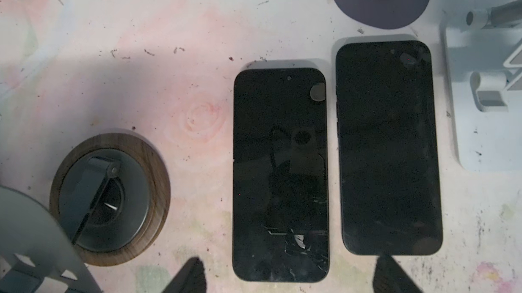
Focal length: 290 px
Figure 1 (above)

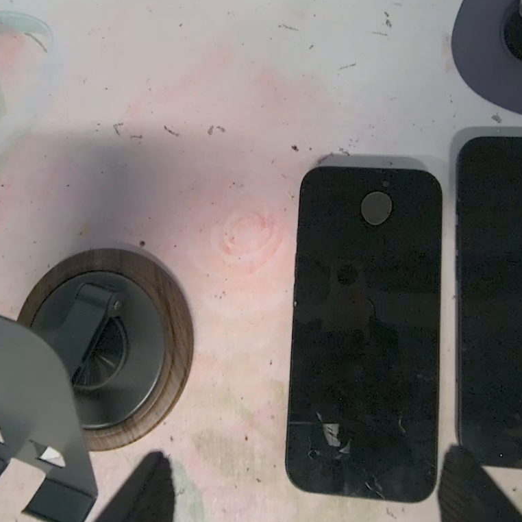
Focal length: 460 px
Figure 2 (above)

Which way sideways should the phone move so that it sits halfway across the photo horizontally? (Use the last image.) left
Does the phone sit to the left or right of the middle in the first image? right
